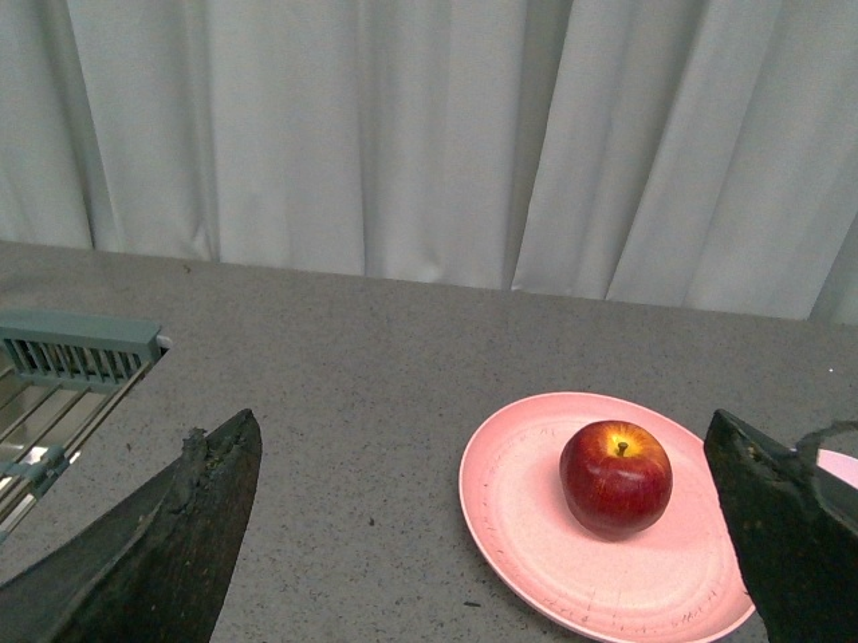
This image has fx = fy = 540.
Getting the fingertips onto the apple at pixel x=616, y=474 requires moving 12cm right, 20cm down and 19cm forward.
